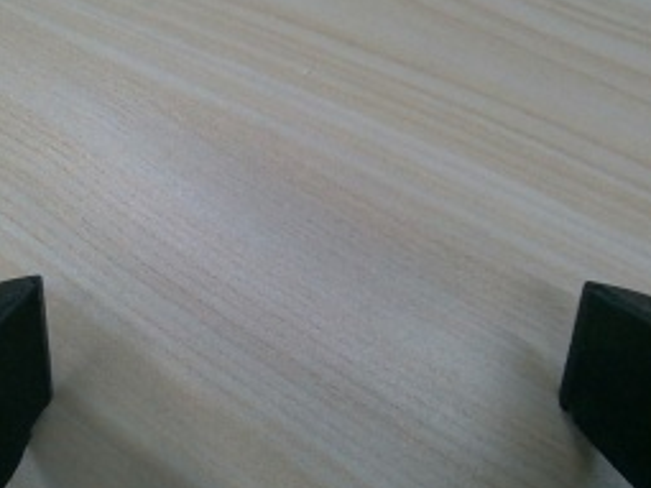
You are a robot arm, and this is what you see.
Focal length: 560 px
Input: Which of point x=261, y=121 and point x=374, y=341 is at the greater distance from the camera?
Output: point x=261, y=121
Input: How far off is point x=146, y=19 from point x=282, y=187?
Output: about 65 millimetres
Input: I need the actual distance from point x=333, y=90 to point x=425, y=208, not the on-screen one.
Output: about 38 millimetres
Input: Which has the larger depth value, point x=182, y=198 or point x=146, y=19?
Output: point x=146, y=19
